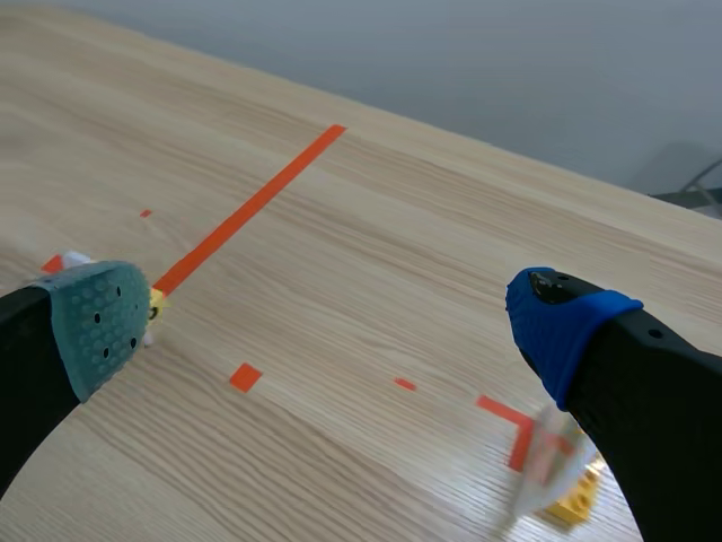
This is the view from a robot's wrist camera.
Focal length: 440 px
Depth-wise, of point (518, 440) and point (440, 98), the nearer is point (518, 440).
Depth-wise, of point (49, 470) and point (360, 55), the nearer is point (49, 470).
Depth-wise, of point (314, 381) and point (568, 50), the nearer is point (314, 381).
